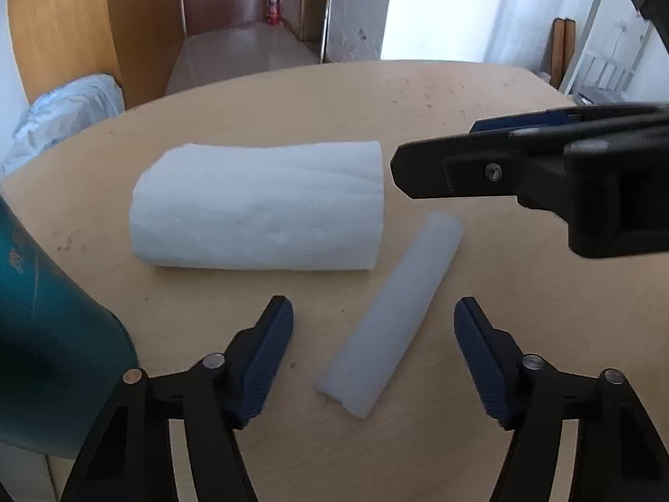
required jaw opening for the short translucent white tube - 2 cm
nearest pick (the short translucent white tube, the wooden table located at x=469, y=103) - the short translucent white tube
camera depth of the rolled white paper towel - 12 cm
